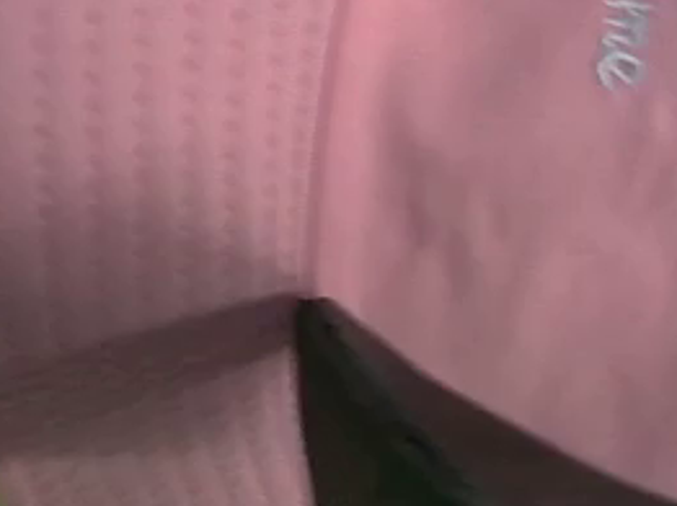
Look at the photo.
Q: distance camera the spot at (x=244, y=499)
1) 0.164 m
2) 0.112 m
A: 1
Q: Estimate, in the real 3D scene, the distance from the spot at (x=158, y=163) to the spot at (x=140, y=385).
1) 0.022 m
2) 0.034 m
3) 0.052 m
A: 2
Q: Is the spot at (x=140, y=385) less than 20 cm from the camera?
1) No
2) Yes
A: 2
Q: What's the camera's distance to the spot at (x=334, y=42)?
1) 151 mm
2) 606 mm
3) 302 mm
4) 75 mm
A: 1
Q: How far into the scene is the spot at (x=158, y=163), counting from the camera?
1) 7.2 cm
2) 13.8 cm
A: 2
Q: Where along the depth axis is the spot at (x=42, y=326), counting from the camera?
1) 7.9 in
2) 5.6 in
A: 2
